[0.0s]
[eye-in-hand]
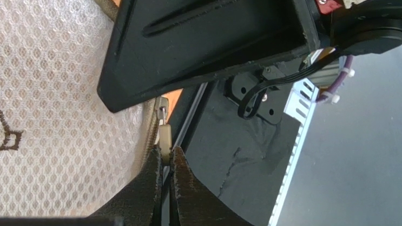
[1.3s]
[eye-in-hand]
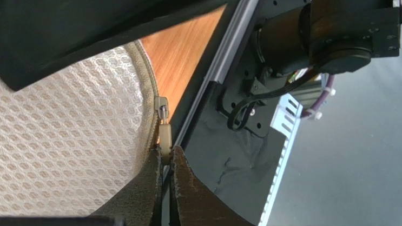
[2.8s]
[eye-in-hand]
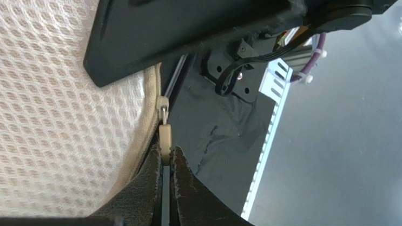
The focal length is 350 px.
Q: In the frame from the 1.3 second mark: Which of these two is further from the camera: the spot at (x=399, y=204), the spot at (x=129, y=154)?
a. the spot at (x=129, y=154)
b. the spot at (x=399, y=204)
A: b
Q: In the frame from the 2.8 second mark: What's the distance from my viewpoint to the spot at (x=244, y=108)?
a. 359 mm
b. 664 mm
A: a
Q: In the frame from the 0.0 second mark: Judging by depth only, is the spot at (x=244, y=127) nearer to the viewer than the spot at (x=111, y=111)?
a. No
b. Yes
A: a
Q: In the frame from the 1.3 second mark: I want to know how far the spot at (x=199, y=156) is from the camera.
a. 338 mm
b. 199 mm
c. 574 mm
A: a
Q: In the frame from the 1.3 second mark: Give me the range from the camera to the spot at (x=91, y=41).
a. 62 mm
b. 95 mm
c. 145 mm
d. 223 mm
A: b
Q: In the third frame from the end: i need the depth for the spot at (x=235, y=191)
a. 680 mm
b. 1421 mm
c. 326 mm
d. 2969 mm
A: c
